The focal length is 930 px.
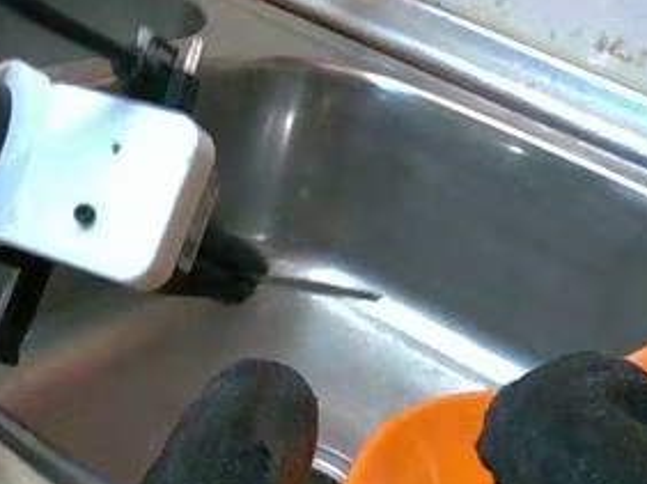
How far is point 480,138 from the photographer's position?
0.545m

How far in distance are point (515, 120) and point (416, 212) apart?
81 mm

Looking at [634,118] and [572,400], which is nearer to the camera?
[572,400]

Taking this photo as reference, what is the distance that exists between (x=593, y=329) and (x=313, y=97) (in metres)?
0.217

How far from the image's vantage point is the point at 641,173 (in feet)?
1.699

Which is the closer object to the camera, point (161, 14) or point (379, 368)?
point (379, 368)

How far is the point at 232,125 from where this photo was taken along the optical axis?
56.0cm

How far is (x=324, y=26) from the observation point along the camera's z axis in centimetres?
65.1

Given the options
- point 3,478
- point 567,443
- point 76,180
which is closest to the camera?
point 567,443

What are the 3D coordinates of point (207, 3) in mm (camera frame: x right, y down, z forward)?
(-76, -156, 618)

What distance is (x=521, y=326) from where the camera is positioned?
0.552 meters

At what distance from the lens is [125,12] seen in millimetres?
664

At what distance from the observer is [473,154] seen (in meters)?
0.549

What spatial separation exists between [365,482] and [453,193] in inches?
14.28

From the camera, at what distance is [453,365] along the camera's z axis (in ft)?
1.856

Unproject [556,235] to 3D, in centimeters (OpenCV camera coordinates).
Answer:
(13.4, -0.3, 52.9)

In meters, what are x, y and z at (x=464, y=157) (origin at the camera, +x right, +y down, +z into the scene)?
(0.084, -0.050, 0.551)

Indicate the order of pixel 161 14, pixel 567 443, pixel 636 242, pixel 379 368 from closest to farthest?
pixel 567 443, pixel 636 242, pixel 379 368, pixel 161 14

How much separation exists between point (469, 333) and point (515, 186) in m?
0.097

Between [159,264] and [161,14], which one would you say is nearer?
[159,264]

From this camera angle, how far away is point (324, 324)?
1.910ft

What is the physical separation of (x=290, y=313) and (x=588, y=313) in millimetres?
182

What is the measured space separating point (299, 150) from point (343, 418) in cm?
17.0
